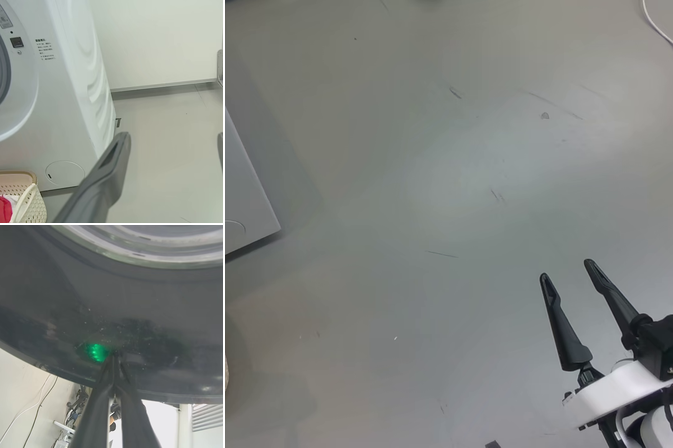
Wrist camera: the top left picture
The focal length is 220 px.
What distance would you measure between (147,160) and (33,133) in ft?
1.23

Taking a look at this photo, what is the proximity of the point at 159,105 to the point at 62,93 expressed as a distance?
26.26 inches

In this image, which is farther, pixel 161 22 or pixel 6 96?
pixel 161 22

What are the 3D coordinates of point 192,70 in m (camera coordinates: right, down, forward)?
(0.399, -0.210, 1.084)

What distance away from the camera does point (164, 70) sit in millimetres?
1103

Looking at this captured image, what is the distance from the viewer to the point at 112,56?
1.10 m

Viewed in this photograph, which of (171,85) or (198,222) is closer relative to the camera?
(198,222)

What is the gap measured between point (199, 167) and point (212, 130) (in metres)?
0.23

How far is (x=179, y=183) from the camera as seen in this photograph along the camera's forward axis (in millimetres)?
650

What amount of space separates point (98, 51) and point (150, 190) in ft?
1.93

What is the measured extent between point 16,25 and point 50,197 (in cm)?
48.0

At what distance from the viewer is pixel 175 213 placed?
0.56m

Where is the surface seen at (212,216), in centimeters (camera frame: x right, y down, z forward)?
(25.8, 27.6, 51.9)

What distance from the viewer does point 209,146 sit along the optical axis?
766mm

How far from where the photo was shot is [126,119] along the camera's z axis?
3.515 feet

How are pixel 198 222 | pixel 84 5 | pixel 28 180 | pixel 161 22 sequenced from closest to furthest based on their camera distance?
pixel 198 222 → pixel 28 180 → pixel 84 5 → pixel 161 22

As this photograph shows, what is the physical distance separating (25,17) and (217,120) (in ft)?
2.51

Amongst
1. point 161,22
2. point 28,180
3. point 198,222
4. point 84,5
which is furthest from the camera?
point 161,22

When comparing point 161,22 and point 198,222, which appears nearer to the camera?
point 198,222

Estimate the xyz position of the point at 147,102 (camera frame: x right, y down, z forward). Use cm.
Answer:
(18.5, -4.8, 118.4)

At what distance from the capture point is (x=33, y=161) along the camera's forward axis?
2.158 feet

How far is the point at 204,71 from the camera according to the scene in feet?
3.54

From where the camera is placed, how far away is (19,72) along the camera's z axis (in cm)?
56.6
